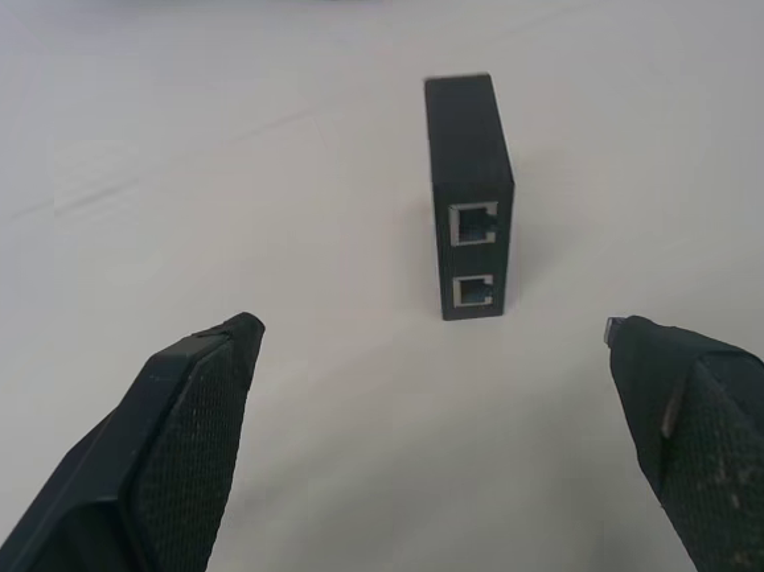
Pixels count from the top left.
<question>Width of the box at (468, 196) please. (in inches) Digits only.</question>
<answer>0.8</answer>
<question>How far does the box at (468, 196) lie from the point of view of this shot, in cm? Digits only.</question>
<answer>13.3</answer>
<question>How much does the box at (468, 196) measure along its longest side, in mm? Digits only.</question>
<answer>74</answer>
